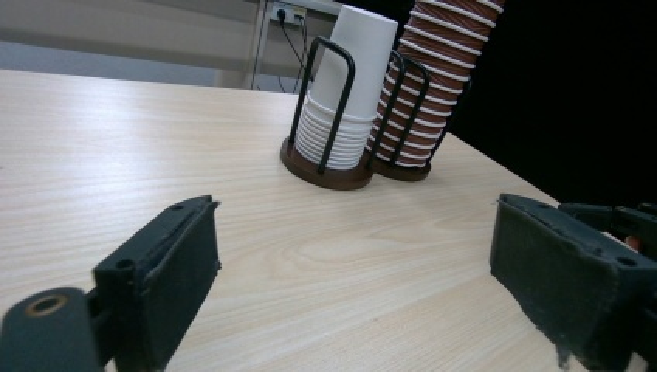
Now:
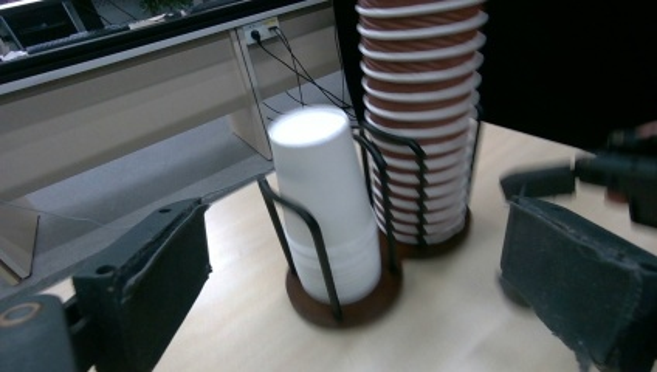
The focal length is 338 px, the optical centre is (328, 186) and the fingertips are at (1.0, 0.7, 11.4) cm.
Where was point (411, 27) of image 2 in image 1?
[453, 3]
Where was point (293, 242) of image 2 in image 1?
[311, 97]
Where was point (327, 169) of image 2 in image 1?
[373, 40]
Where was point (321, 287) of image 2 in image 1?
[317, 144]
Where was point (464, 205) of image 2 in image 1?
[430, 154]
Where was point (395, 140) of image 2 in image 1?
[415, 65]
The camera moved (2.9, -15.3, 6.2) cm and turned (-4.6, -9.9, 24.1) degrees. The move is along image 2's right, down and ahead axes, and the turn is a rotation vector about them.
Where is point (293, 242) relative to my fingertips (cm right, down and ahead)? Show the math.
Same point in image 1: (311, 97)
Lens distortion: small
Corrected for the turn = (311, 97) rotated by (4.6, 9.9, -24.1) degrees = (327, 71)
Shift in y = 71 − 242 = -171 px
Pixels from centre = 71 − 186 = -115 px
Depth = (focal length × move down − pixels from centre × move ahead) ÷ shift = (338 × (-15.3) − (-115) × 6.2) ÷ (-171) = (-5171.4 − (-713)) ÷ (-171) = -4458.4 ÷ (-171) = 26.1 cm
Right of the camera = (x − centre x) × depth ÷ focal length = (293 − 328) × 26.1 ÷ 338 = -2.7 cm
Down from the camera = (y − centre y) × depth ÷ focal length = (242 − 186) × 26.1 ÷ 338 = 4.3 cm
Offset = (right, down, depth) − fingertips = (-2.7, 4.3, 26.1) − (1.0, 0.7, 11.4) = (-3.7, 3.6, 14.7) cm
Would the fingertips close on that exact spot? no
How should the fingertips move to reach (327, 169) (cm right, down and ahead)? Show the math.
Same point in image 1: (373, 40)
Lens distortion: small
Corrected for the turn = (373, 40) rotated by (4.6, 9.9, -24.1) degrees = (361, -15)
Shift in y = -15 − 169 = -184 px
Pixels from centre = -15 − 186 = -201 px
Depth = (focal length × move down − pixels from centre × move ahead) ÷ shift = (338 × (-15.3) − (-201) × 6.2) ÷ (-184) = (-5171.4 − (-1246.2)) ÷ (-184) = -3925.2 ÷ (-184) = 21.3 cm
Right of the camera = (x − centre x) × depth ÷ focal length = (327 − 328) × 21.3 ÷ 338 = -0.1 cm
Down from the camera = (y − centre y) × depth ÷ focal length = (169 − 186) × 21.3 ÷ 338 = -1.1 cm
Offset = (right, down, depth) − fingertips = (-0.1, -1.1, 21.3) − (1.0, 0.7, 11.4) = (-1.1, -1.8, 9.9) cm
Would the fingertips close on that exact spot? no
